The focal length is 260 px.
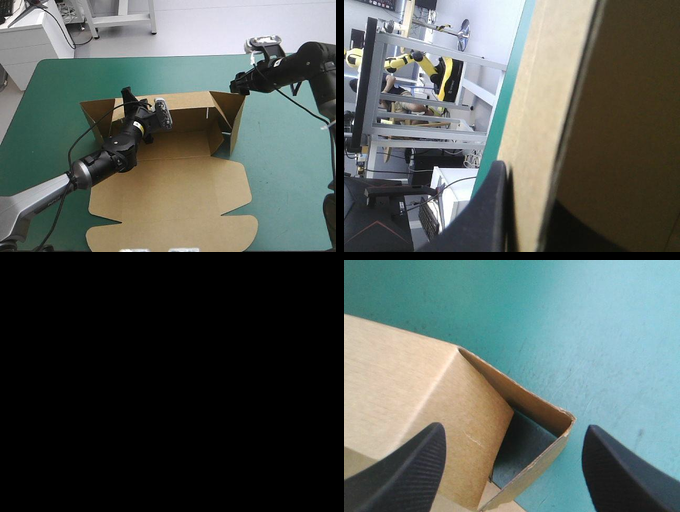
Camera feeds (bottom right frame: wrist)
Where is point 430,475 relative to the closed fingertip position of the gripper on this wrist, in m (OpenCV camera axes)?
(-0.033, 0.008, -0.020)

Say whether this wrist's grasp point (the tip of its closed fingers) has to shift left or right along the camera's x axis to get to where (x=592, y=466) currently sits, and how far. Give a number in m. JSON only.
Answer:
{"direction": "right", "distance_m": 0.033}

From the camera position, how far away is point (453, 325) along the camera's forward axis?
0.41 metres

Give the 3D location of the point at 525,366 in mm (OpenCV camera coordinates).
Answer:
(21, -11, 380)

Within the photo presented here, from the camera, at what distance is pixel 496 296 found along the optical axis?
0.41m

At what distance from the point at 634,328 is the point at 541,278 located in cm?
15.6

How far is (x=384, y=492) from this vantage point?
68mm

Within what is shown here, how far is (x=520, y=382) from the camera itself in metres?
0.38

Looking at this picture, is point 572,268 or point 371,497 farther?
point 572,268

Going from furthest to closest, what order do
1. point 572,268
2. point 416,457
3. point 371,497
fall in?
point 572,268 → point 416,457 → point 371,497

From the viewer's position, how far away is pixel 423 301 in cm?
43.4

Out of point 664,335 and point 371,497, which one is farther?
point 664,335

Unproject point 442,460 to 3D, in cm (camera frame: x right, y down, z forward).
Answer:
(-3.1, 3.9, 11.7)

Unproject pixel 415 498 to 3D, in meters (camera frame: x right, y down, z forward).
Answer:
(-0.033, 0.043, 0.089)

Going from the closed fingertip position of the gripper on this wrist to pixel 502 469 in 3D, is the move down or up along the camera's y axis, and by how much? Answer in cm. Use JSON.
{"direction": "down", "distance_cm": 9.8}

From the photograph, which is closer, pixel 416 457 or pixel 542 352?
pixel 416 457

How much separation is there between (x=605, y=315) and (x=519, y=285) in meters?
0.14

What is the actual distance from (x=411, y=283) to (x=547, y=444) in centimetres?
34.5

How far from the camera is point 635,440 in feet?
1.10

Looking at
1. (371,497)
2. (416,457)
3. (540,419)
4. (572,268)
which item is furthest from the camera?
(572,268)

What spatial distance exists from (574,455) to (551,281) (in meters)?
0.26

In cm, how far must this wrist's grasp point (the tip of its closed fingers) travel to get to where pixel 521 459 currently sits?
24.7

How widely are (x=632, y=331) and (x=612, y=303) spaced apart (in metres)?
0.05

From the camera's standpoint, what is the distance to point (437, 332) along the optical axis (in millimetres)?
417

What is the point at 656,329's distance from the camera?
356mm

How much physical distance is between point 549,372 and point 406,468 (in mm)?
305

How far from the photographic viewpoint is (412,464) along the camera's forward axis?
0.09 meters
